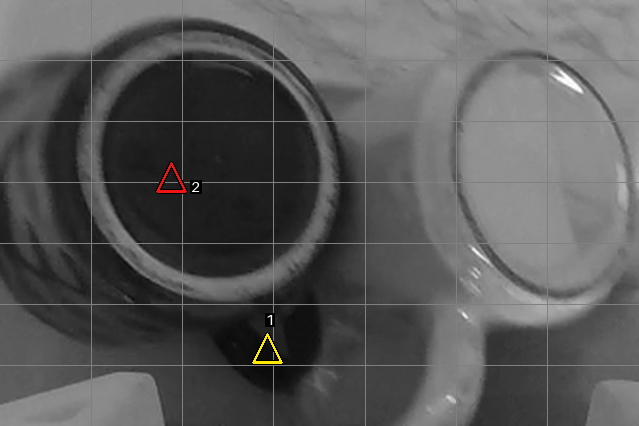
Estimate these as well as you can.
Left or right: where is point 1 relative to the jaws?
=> left
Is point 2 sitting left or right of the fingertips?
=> left
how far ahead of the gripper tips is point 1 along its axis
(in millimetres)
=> 130 mm
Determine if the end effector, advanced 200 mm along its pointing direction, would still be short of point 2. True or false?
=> false
